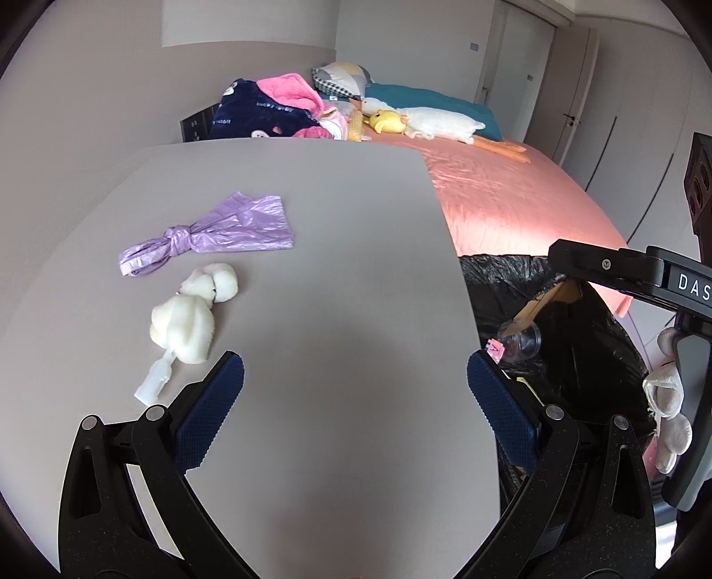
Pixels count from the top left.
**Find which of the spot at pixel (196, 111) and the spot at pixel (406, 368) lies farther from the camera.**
The spot at pixel (196, 111) is further away.

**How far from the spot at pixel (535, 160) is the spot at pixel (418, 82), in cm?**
My estimate is 159.3 cm.

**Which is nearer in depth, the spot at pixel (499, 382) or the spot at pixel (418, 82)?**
The spot at pixel (499, 382), by the look of it.

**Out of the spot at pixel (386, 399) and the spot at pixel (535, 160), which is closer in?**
Closer: the spot at pixel (386, 399)

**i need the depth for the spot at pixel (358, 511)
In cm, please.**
Around 10.4 cm.

